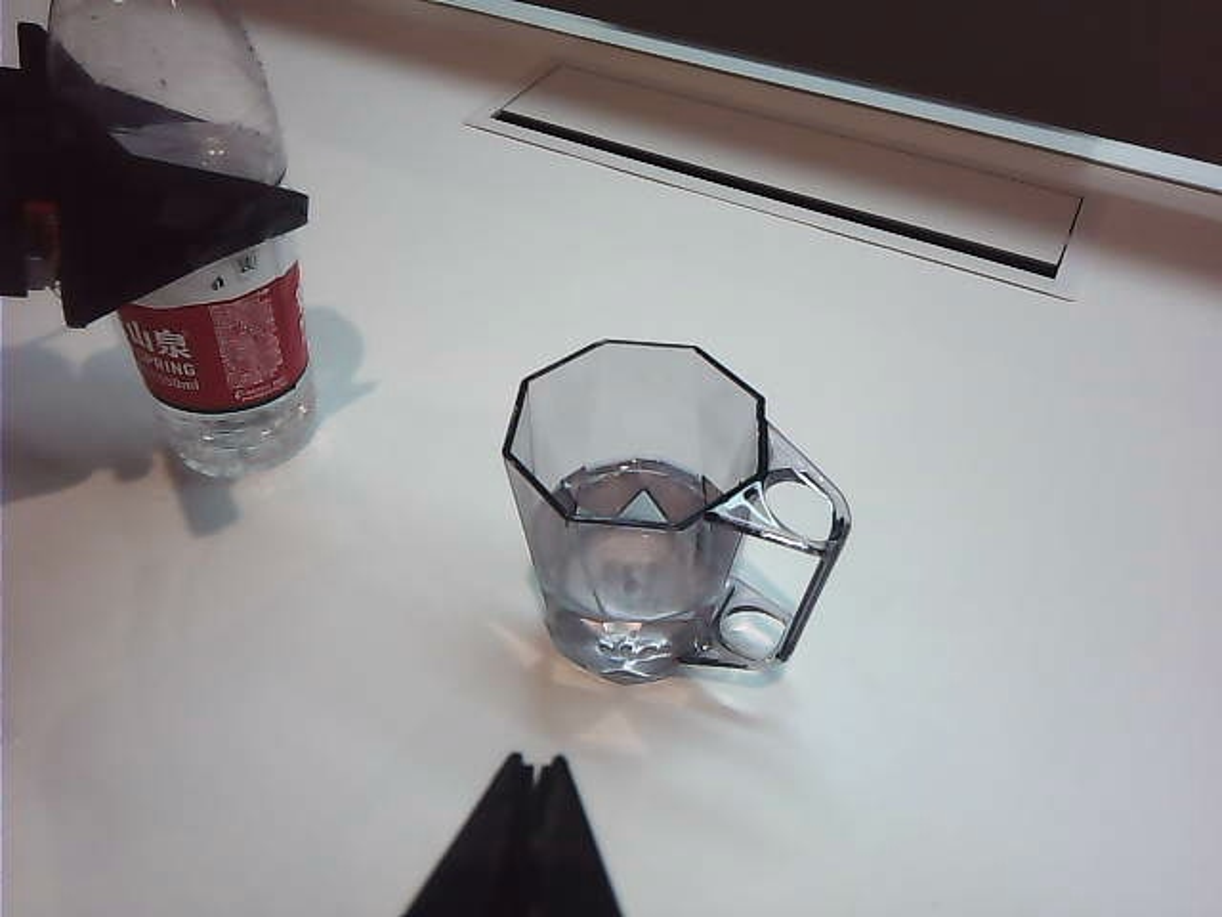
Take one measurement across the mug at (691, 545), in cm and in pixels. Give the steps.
Actual span ≈ 11.9 cm
Edges: (640, 343), (722, 665)
Span in pixels = √((722 - 640)² + (665 - 343)²) = 332 px
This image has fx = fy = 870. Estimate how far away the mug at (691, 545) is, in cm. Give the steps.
Distance from the camera = focal length × actual span / span in pixels = 870 × 11.9 / 332 = 31.2 cm
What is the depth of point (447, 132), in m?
0.579
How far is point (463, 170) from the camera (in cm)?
54.8
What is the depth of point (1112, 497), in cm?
37.3
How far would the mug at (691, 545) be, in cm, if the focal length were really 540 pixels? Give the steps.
Distance from the camera = focal length × actual span / span in pixels = 540 × 11.9 / 332 = 19.4 cm
